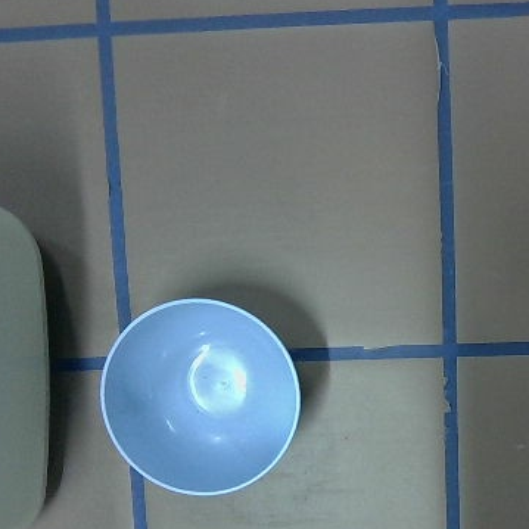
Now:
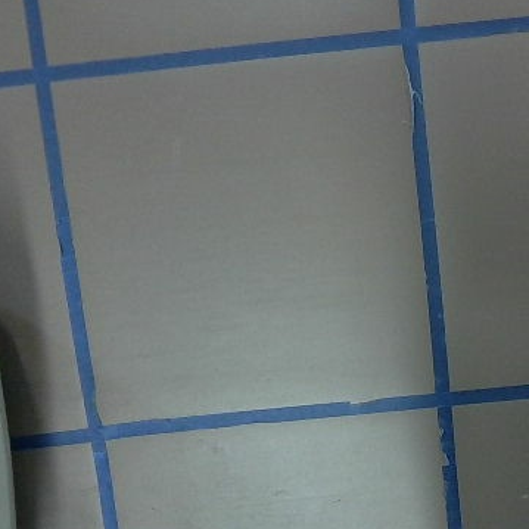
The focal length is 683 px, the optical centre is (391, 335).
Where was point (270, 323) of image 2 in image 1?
[295, 269]
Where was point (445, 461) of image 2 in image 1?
[447, 409]
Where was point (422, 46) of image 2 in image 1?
[451, 22]
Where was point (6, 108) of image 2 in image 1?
[70, 57]
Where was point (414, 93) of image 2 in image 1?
[442, 65]
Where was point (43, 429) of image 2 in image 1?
[80, 354]
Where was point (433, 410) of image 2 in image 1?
[439, 360]
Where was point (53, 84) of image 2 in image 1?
[114, 38]
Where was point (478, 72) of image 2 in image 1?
[501, 50]
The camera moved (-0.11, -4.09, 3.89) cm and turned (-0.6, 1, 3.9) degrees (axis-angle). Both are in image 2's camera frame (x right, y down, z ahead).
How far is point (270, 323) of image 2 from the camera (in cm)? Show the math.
Match in image 1: (295, 269)
Lens distortion: small
Without the rotation = (295, 269) rotated by (0.6, -1, -3.9) degrees = (278, 269)
Disparity in y = 269 - 323 = -54 px
Pixels from centre = 269 - 335 = -66 px
Depth = (focal length × move down - pixels from centre × move ahead) / disparity = (683 × (-4.09) - (-66) × 3.89) / (-54) = (-2793.47 - (-256.74)) / (-54) = -2536.73 / (-54) = 47.0 cm
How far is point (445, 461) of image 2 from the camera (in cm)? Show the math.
Match in image 1: (447, 409)
Lens distortion: small
Without the rotation = (447, 409) rotated by (0.6, -1, -3.9) degrees = (440, 398)
Disparity in y = 398 - 461 = -63 px
Pixels from centre = 398 - 335 = 63 px
Depth = (focal length × move down - pixels from centre × move ahead) / disparity = (683 × (-4.09) - 63 × 3.89) / (-63) = (-2793.47 - 245.07) / (-63) = -3038.54 / (-63) = 48.2 cm
